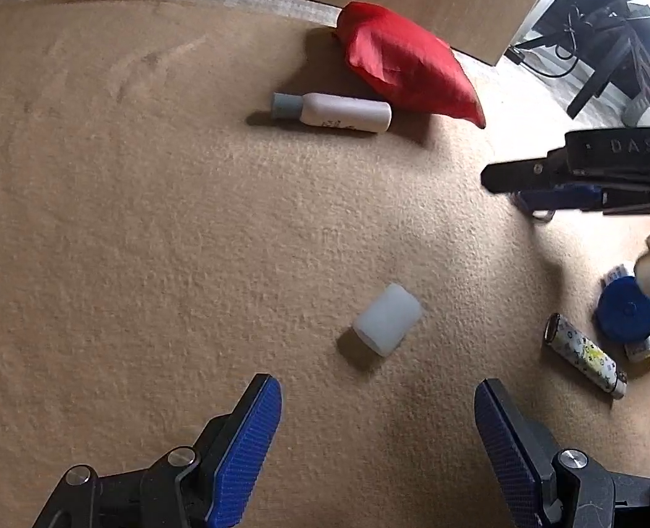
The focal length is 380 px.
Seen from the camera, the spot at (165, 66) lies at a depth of 0.213 metres.
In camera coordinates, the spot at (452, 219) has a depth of 0.218 metres.
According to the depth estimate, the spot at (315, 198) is 0.197 metres from the camera.
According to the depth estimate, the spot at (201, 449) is 0.082 metres from the camera.
